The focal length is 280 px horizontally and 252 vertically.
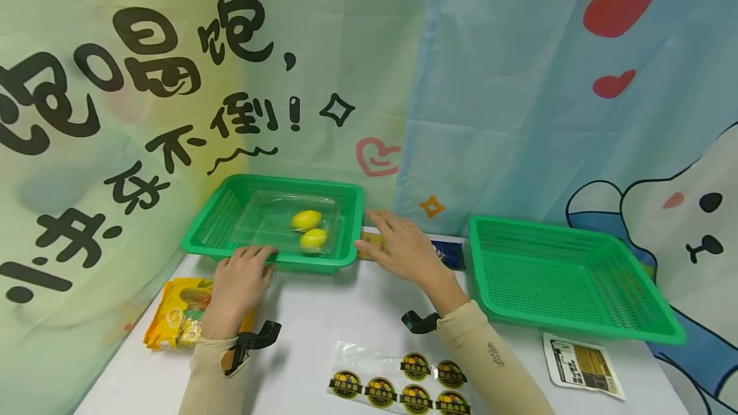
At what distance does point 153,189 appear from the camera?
494mm

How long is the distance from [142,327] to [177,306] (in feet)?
0.37

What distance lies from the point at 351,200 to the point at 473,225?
0.956 ft

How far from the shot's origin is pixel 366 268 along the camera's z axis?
0.66m

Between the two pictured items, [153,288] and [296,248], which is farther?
[296,248]

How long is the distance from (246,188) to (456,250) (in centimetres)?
55.0

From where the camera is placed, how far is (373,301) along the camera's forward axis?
0.58 meters

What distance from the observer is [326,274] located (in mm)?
634

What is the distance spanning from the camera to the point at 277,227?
695mm

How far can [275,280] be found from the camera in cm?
62.9

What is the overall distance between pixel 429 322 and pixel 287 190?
46.7 cm

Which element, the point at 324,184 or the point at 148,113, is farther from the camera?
the point at 324,184

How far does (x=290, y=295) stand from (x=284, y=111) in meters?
0.42

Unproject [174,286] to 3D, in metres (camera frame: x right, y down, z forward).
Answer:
(-0.344, 0.162, 0.530)

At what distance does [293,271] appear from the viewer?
641mm

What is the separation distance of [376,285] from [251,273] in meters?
0.28

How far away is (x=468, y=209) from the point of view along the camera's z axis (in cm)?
69.0

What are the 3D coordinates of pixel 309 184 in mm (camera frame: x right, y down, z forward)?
(-127, -67, 721)

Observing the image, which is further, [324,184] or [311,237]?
[324,184]

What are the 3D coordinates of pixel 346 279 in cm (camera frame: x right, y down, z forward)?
(-2.8, 17.6, 62.7)

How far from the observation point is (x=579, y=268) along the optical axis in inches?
26.54
